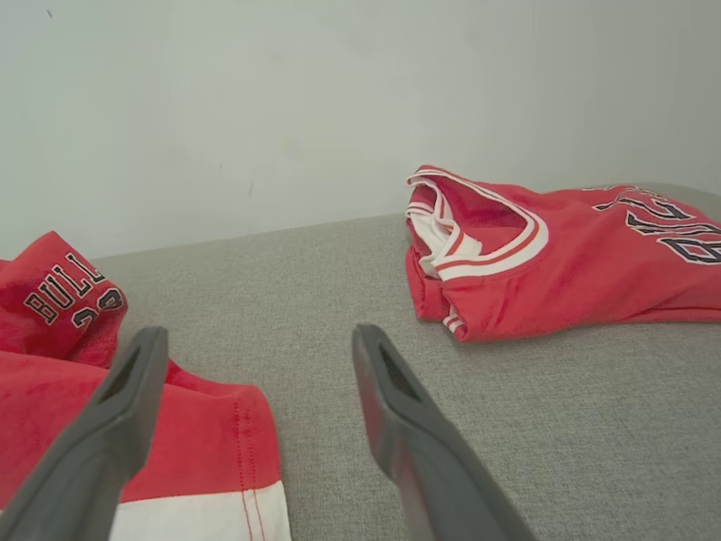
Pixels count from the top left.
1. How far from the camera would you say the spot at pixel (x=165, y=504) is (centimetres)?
The spot at pixel (x=165, y=504) sits about 17.7 cm away.
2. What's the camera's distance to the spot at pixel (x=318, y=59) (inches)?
It's roughly 20.1 in from the lens.
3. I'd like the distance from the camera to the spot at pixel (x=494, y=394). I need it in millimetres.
That's 239 mm.
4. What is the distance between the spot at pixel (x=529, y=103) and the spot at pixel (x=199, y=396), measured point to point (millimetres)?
Just about 495 mm.
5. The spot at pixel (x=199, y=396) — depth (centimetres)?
That's 19.8 cm.
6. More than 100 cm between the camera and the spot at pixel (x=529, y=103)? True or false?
false
